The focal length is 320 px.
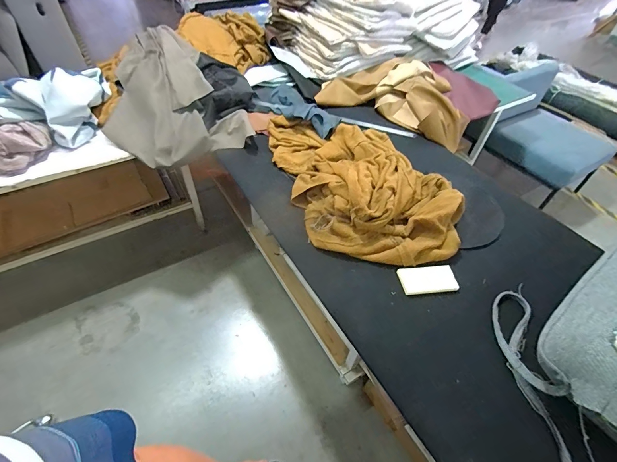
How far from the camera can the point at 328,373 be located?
150.0 cm

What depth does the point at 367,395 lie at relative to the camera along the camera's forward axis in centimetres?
139.8

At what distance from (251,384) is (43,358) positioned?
96.8 cm

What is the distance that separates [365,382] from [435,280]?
707 millimetres

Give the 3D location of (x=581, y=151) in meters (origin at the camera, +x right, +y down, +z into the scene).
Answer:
(1.790, -0.518, 2.136)

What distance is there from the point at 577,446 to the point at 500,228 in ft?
2.25

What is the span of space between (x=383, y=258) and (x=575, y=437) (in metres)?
0.60

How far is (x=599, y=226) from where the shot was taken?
7.183 feet

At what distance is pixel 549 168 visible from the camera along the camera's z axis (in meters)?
1.98

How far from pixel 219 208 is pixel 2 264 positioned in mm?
1176

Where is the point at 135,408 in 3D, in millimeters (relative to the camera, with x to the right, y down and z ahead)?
(-736, 759, 1309)

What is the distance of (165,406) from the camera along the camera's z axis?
1342 millimetres

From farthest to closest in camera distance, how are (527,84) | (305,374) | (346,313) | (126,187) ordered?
(527,84)
(126,187)
(305,374)
(346,313)

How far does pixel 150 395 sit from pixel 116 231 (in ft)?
2.78

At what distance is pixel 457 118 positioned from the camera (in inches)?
65.07

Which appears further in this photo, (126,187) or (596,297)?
(126,187)

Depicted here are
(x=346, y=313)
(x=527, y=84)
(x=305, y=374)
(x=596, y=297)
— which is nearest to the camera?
(x=596, y=297)

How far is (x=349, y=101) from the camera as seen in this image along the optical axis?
1.71m

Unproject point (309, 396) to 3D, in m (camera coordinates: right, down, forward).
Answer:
(0.003, 0.770, 1.453)

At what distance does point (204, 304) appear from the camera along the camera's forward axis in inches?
67.20

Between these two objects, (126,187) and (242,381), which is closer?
(242,381)

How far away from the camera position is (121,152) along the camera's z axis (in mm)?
1398
